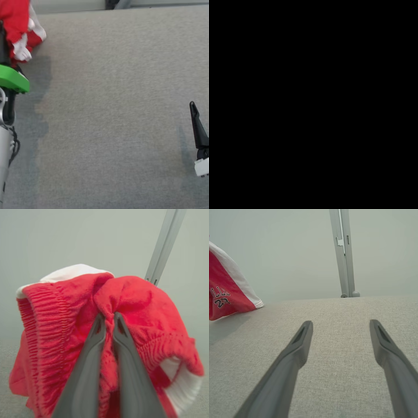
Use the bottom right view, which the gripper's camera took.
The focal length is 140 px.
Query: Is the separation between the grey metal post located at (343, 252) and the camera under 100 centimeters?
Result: Yes.
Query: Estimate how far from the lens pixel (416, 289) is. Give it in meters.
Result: It's roughly 0.613 meters from the lens.
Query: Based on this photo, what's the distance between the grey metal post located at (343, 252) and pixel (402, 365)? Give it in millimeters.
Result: The distance is about 662 millimeters.
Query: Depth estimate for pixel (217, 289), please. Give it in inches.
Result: I'd say 16.1 inches.
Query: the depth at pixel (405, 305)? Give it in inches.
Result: It's about 12.0 inches away.
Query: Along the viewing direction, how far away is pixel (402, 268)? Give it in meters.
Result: I'd say 0.590 meters.
